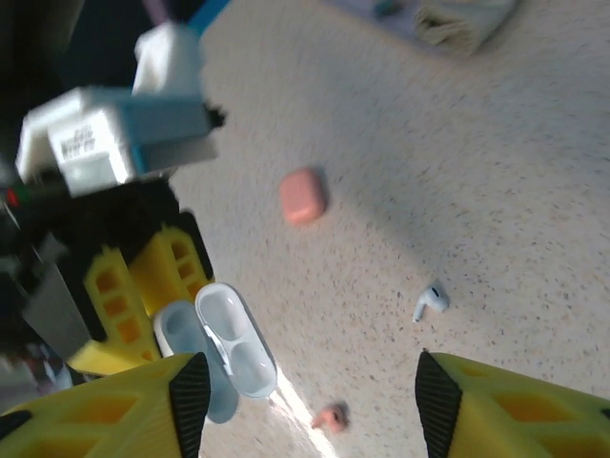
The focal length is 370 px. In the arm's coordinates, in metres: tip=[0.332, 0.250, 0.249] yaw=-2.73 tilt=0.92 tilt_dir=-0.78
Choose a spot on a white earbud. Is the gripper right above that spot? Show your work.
White earbud: pixel (431, 298)
Going straight down, the gripper lands at: (444, 375)
Offset right in the image ≈ -0.001 m
Offset up in the image ≈ 0.059 m
Image right, in the arm's axes = (cos(yaw), sin(yaw)) = (cos(-2.73), sin(-2.73)) = (-0.916, -0.400)
Image up, in the arm's axes = (-sin(yaw), cos(yaw)) = (0.400, -0.916)
Move = offset right * image right + offset up * image up = -0.001 * (-0.916, -0.400) + 0.059 * (0.400, -0.916) = (0.025, -0.054) m
New position = tip + move = (0.332, 0.250) + (0.025, -0.054) = (0.357, 0.196) m
Distance to move = sqrt(0.025^2 + (-0.054)^2) = 0.060 m
Lined up (within 0.02 m)? 0.060 >= 0.02, so no
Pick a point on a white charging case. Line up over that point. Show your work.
White charging case: pixel (216, 328)
Going straight down, the gripper lands at: (444, 375)
Offset right in the image ≈ -0.074 m
Offset up in the image ≈ 0.020 m
Image right, in the arm's axes = (cos(yaw), sin(yaw)) = (cos(-2.73), sin(-2.73)) = (-0.916, -0.400)
Image up, in the arm's axes = (-sin(yaw), cos(yaw)) = (0.400, -0.916)
Move = offset right * image right + offset up * image up = -0.074 * (-0.916, -0.400) + 0.020 * (0.400, -0.916) = (0.076, 0.011) m
New position = tip + move = (0.332, 0.250) + (0.076, 0.011) = (0.408, 0.261) m
Distance to move = sqrt(0.076^2 + 0.011^2) = 0.077 m
Lined up before the move (within 0.02 m)? 0.077 >= 0.02, so no
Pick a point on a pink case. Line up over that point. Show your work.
Pink case: pixel (301, 196)
Going straight down, the gripper lands at: (444, 375)
Offset right in the image ≈ -0.115 m
Offset up in the image ≈ 0.174 m
Image right, in the arm's axes = (cos(yaw), sin(yaw)) = (cos(-2.73), sin(-2.73)) = (-0.916, -0.400)
Image up, in the arm's axes = (-sin(yaw), cos(yaw)) = (0.400, -0.916)
Move = offset right * image right + offset up * image up = -0.115 * (-0.916, -0.400) + 0.174 * (0.400, -0.916) = (0.175, -0.113) m
New position = tip + move = (0.332, 0.250) + (0.175, -0.113) = (0.507, 0.137) m
Distance to move = sqrt(0.175^2 + (-0.113)^2) = 0.208 m
Lined up before the move (within 0.02 m)? 0.208 >= 0.02, so no
